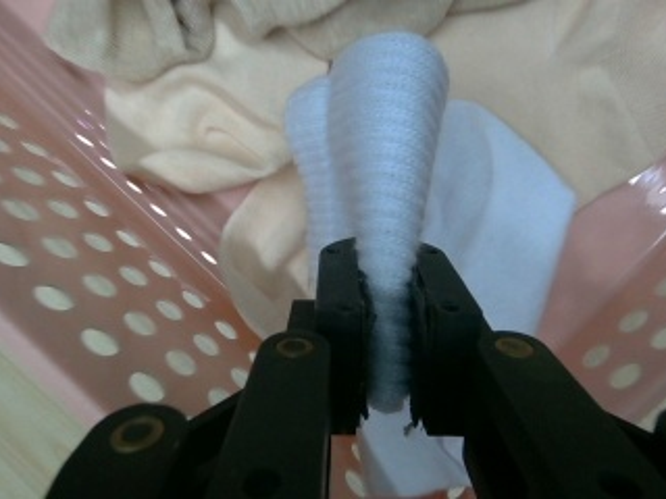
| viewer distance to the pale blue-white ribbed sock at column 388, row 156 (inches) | 3.1 |
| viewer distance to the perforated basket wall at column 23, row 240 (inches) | 4.5 |
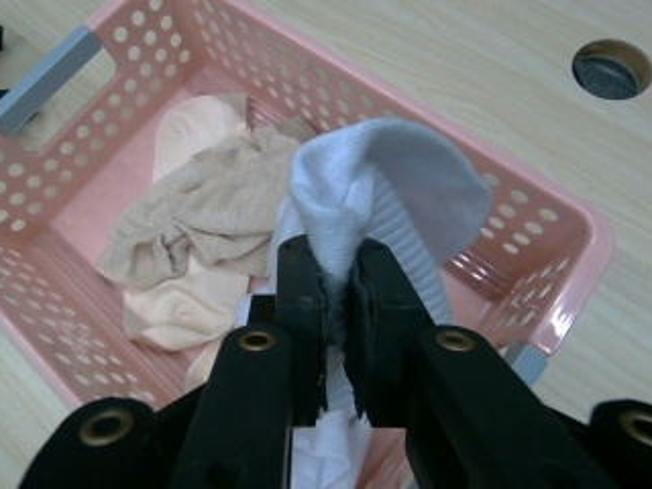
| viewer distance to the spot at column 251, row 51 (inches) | 10.9 |
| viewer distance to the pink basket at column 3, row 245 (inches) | 10.5 |
